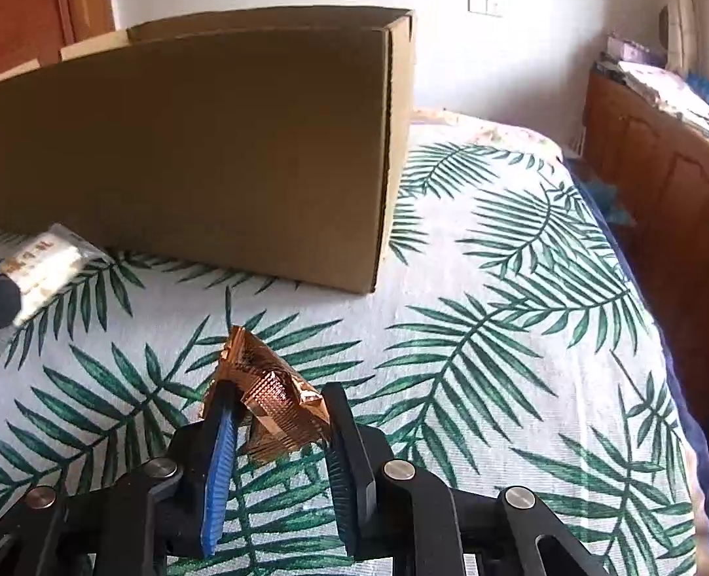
In this photo, of the crumpled foil packet located at x=272, y=404 and the spot at pixel x=427, y=81, the more distant one is the spot at pixel x=427, y=81.
The distance from the crumpled foil packet located at x=272, y=404 to the spot at pixel x=427, y=81 is 200 centimetres.
From the viewpoint, the spot at pixel x=367, y=150 is farther than the spot at pixel x=226, y=407 by approximately 5 centimetres.
Taking depth into account, the spot at pixel x=587, y=116 and the white packet located at x=50, y=264 are 218 centimetres apart.
The distance between the lens and the spot at pixel x=539, y=108 is 175 centimetres.
Of the spot at pixel x=173, y=565 and the spot at pixel x=241, y=236, the more distant from the viewpoint is the spot at pixel x=241, y=236.
From the viewpoint of this photo, the spot at pixel x=587, y=116 is 164 centimetres away.
